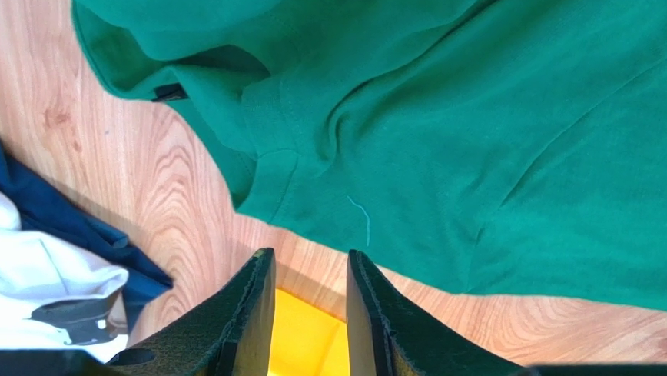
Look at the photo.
viewer distance to the surface at (x=465, y=270) - 9.5 inches
line length the surface at (x=591, y=368) to the surface at (x=495, y=234) - 7.8 inches
nearer of the surface at (x=64, y=148) and the surface at (x=300, y=111) - the surface at (x=300, y=111)
depth separation the surface at (x=591, y=368) to the surface at (x=495, y=234) - 7.5 inches
distance the surface at (x=448, y=45) to the surface at (x=64, y=148) - 9.8 inches
3D distance between the surface at (x=465, y=270) and the surface at (x=300, y=111) - 4.4 inches
